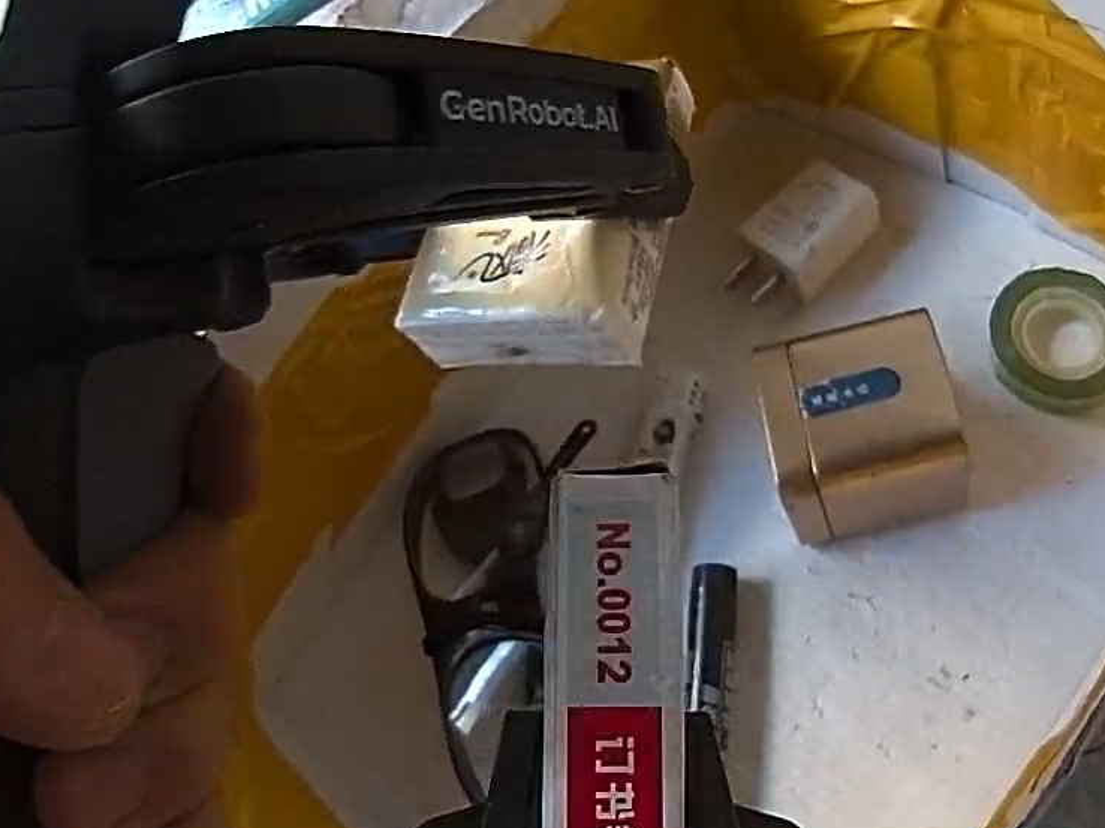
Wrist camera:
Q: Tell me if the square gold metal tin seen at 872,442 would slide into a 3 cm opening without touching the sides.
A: no
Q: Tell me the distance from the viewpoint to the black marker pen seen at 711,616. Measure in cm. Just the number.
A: 27
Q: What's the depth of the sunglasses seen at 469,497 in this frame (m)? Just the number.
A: 0.31
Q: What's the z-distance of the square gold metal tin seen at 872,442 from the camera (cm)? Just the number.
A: 24
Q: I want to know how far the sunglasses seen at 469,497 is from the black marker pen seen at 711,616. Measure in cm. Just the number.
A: 9
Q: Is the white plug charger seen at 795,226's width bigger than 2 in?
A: no
